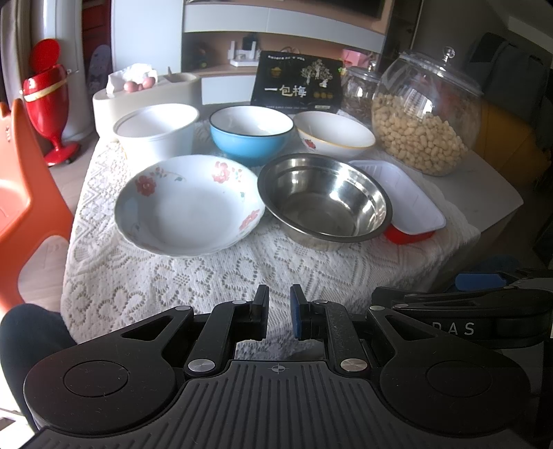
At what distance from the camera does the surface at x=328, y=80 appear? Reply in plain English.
The surface at x=328, y=80 sits about 60.7 centimeters away.
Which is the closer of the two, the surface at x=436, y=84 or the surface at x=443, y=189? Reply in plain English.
The surface at x=436, y=84, it seems.
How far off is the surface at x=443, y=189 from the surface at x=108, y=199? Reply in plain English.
roughly 65.2 centimeters
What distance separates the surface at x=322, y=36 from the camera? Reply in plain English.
I'd say 158.9 centimeters.
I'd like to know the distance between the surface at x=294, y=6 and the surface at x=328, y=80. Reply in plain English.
Close to 151.2 centimeters.
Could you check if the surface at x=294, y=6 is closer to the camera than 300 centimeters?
Yes.
